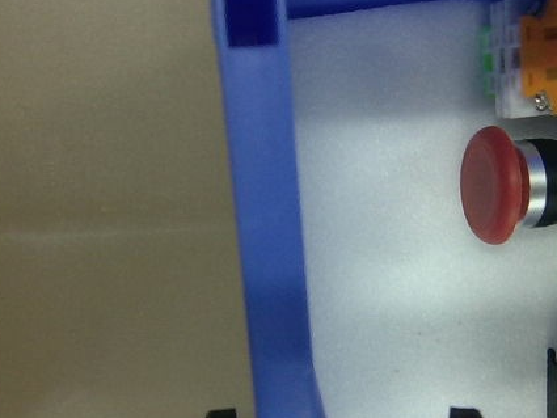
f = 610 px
the point at (438, 20) distance from lens:
22.9 cm.
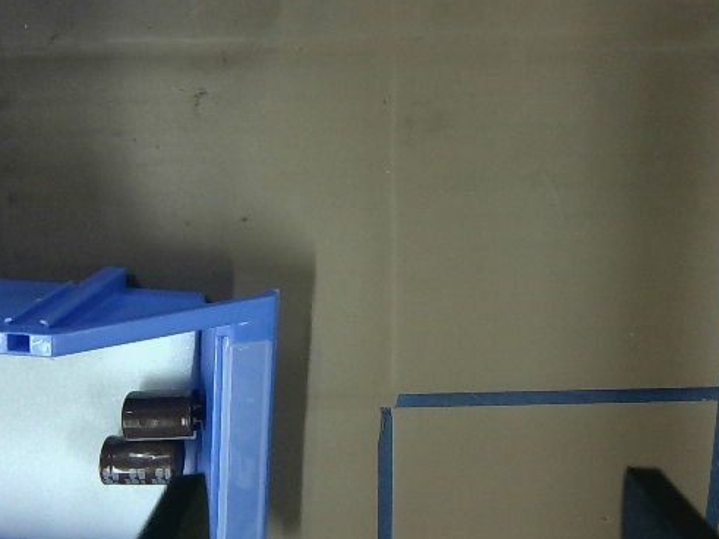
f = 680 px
the point at (10, 41) distance from lens:
41.6 cm.
